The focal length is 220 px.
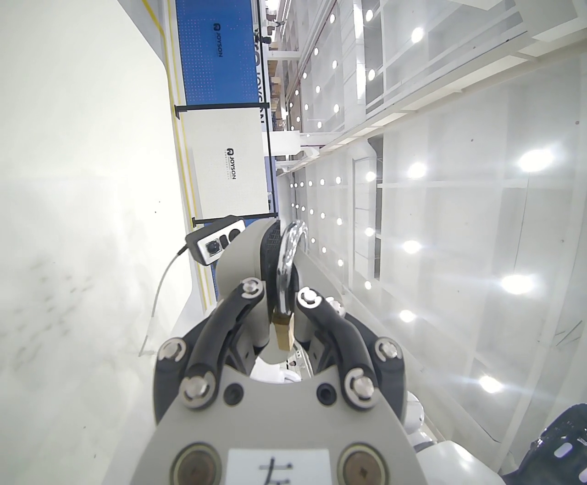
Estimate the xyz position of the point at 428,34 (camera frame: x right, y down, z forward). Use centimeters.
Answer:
(359.8, -524.2, 498.7)

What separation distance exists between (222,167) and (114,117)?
2759 mm

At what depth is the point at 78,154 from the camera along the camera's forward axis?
225 millimetres

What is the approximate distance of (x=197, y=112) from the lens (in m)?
2.624

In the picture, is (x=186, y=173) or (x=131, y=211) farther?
(x=186, y=173)

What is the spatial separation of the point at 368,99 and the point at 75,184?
9.215 metres

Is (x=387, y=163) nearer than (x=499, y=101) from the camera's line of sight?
No

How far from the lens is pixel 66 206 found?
0.206 meters

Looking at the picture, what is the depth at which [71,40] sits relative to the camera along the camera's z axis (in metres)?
0.201

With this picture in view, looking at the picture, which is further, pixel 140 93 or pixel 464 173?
pixel 464 173

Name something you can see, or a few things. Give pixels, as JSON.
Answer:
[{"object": "silver shackle", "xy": [287, 256]}]

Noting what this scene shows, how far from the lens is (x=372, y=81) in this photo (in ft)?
23.231

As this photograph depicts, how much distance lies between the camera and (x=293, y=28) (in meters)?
9.426

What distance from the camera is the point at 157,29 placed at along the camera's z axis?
2.036 m

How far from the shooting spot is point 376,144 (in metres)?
7.995

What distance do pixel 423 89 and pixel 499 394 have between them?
25.752ft

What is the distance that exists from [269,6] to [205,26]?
1017.7 centimetres

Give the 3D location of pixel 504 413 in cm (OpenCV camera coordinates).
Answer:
(548.7, 423.5, 480.9)
